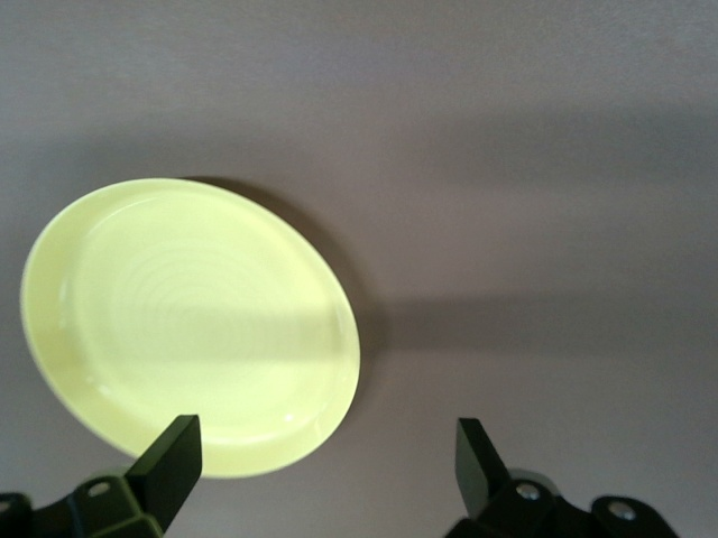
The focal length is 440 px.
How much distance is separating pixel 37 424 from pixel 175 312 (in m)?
0.144

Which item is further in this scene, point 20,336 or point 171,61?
point 20,336

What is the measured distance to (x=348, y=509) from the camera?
29.1cm

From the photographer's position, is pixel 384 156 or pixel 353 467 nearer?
pixel 384 156

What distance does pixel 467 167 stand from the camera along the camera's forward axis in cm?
20.1

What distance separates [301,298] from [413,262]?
6.2 centimetres

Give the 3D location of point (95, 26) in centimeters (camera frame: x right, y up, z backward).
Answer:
(-11.9, 10.9, -19.2)

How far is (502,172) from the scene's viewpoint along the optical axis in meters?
0.201

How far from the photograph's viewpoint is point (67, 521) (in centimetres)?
9.7

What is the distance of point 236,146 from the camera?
0.677 ft

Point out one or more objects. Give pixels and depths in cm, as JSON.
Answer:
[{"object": "plate", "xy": [192, 325], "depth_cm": 24.4}]

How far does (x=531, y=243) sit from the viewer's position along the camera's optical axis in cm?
21.2

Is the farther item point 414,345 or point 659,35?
point 414,345

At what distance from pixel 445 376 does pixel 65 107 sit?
0.237 meters

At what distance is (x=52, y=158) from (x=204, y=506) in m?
0.242

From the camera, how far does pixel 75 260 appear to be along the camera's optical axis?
0.755 ft

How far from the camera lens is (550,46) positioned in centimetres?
18.0

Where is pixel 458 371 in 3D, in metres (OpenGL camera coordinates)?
(0.054, -0.057, -0.243)
